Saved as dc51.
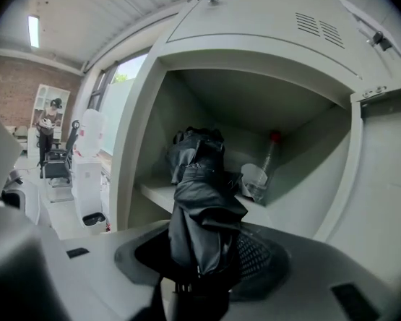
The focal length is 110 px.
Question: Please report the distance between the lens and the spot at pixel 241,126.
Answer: ~0.373 m

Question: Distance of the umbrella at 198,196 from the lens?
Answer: ~0.085 m

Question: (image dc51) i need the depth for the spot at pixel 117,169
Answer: ~0.142 m

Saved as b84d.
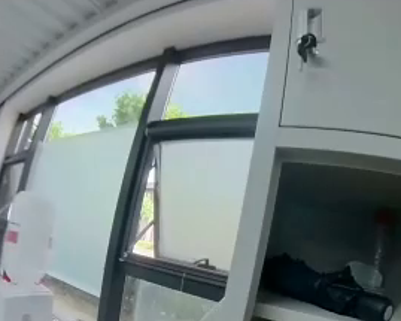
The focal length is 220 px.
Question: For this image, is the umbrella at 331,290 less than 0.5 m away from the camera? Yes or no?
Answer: yes

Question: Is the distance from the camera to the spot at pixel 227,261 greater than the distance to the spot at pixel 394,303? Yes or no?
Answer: yes

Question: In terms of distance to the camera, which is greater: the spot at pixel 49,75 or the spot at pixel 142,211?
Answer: the spot at pixel 49,75

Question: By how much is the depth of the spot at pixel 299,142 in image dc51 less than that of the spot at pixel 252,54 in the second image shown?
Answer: 1.297 m

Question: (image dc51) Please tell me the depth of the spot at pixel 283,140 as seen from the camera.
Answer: ~0.304 m

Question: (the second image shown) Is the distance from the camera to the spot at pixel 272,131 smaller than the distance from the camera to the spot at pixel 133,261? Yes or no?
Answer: yes

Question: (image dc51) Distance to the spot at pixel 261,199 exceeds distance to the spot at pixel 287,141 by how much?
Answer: ~0.042 m

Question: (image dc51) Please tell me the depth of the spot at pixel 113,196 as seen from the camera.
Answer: ~0.149 m

